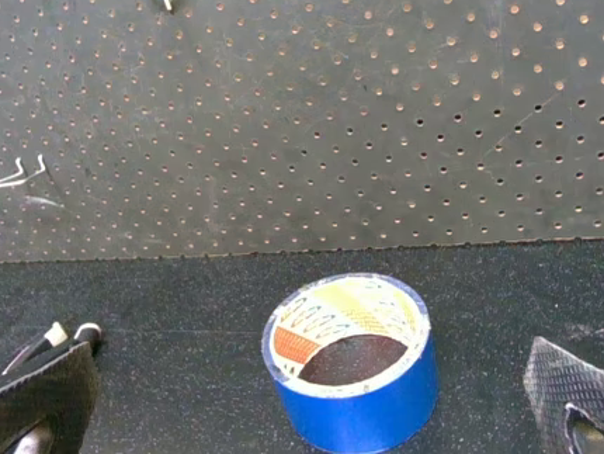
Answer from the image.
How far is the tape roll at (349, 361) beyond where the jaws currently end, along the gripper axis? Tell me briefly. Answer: 14 cm ahead.
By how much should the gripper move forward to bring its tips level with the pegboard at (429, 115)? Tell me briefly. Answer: Looks like 24 cm.
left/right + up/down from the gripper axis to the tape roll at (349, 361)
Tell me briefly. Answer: Go 2 cm right and 15 cm down.
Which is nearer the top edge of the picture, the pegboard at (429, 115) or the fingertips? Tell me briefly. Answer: The pegboard at (429, 115) is closer to the top edge than the fingertips.
